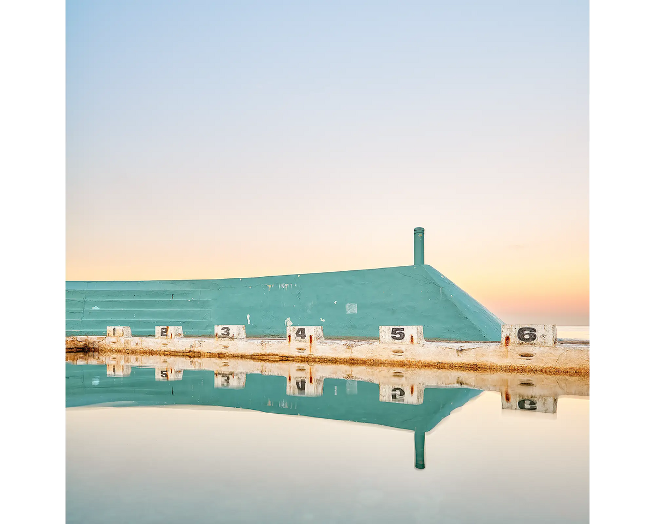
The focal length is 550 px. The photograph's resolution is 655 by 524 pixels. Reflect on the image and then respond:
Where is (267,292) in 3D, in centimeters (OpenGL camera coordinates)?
(-250, -129, -2297)

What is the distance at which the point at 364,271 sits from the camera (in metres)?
20.9

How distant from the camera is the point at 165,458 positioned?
16.3 ft

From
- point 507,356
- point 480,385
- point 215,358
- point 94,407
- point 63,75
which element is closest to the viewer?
point 63,75

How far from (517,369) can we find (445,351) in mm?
1708

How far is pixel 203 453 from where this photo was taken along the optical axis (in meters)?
5.16

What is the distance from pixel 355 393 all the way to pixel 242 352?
7.79m

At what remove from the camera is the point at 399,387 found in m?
10.0

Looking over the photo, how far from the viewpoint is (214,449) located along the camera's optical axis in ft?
17.5

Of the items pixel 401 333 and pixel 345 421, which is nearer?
pixel 345 421

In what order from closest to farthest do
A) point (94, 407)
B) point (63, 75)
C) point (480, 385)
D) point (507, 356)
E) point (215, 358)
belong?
1. point (63, 75)
2. point (94, 407)
3. point (480, 385)
4. point (507, 356)
5. point (215, 358)

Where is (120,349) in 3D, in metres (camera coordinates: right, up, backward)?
(-7.09, -2.99, -18.88)

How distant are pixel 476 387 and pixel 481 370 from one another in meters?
2.98

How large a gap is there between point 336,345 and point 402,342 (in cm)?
199

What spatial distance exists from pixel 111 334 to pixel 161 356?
3.53 metres

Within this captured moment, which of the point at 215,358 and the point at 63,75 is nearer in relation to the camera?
the point at 63,75

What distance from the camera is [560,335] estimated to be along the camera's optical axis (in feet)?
68.2

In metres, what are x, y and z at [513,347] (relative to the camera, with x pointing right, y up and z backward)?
(4.24, -1.95, -12.55)

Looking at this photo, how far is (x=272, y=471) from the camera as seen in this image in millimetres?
4469

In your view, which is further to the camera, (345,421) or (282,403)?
(282,403)

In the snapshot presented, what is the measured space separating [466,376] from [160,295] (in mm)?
17521

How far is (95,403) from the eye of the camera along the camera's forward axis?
28.2ft

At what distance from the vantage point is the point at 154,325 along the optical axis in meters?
24.2
